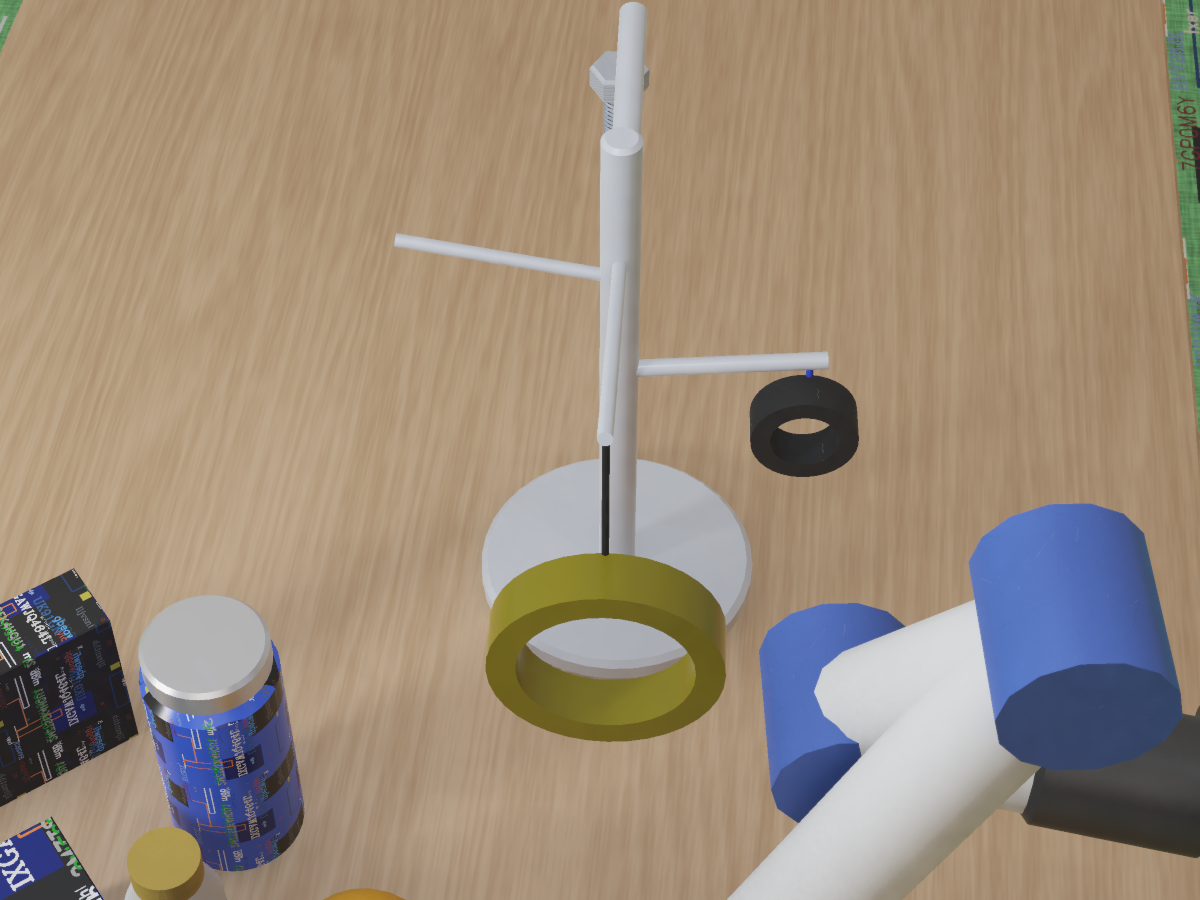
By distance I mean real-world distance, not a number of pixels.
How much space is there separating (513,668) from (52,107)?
616 mm

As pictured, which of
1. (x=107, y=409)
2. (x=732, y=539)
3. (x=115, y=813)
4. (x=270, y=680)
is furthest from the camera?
(x=107, y=409)

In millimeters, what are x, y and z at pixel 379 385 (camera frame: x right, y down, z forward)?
(-120, -35, 1291)

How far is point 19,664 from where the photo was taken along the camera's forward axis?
105.3cm

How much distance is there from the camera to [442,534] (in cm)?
122.2

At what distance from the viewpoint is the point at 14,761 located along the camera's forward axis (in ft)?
3.59

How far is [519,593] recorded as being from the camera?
97.9cm

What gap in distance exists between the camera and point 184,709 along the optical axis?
0.99 metres

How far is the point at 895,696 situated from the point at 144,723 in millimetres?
473

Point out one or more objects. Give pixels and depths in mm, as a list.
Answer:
- jar (222, 730): 1000 mm

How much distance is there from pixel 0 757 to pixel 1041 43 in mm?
789

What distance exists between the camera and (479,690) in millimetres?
1157

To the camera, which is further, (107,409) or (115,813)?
(107,409)

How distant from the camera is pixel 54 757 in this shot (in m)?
1.11

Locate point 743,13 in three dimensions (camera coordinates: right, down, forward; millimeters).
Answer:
(91, -278, 1506)

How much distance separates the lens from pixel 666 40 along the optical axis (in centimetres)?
148.8

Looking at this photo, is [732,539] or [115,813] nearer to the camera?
[115,813]

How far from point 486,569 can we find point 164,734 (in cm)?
22.9
